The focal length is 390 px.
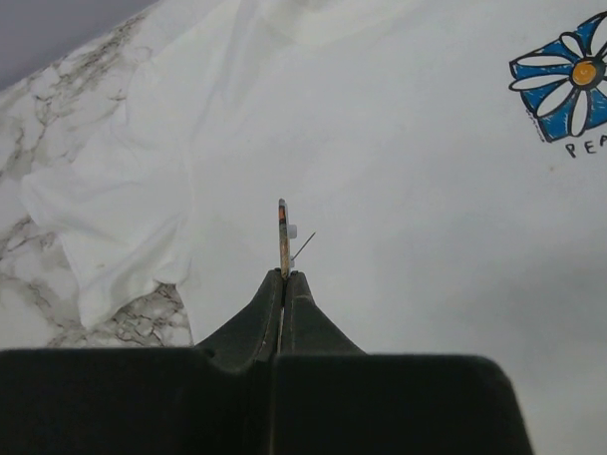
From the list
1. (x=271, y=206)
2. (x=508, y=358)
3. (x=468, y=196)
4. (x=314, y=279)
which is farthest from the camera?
(x=271, y=206)

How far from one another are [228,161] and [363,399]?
33.4cm

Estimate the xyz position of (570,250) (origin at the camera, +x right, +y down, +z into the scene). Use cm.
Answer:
(17.4, 1.5, 25.2)

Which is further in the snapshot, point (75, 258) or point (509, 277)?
point (75, 258)

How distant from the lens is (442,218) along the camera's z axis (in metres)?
0.28

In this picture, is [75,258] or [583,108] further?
[75,258]

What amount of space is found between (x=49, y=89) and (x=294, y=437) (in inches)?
21.29

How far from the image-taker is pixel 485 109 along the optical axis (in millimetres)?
283

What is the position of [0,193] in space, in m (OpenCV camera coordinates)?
(-0.351, -0.040, 0.449)

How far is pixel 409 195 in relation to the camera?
0.957 ft

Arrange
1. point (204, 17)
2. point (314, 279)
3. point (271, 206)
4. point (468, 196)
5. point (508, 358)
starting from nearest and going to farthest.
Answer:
point (508, 358), point (468, 196), point (314, 279), point (271, 206), point (204, 17)

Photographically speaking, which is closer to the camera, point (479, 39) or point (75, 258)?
point (479, 39)

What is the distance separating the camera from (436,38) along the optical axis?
11.97 inches

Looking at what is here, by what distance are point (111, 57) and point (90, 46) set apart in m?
0.04

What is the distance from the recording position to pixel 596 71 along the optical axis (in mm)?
262

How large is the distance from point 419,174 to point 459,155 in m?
0.03

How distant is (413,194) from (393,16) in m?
0.15

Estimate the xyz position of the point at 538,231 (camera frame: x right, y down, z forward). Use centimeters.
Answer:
(15.8, 0.3, 25.9)

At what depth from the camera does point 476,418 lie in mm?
30

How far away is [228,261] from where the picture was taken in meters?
0.33

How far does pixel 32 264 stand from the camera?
41.4 cm

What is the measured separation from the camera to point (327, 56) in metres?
0.33
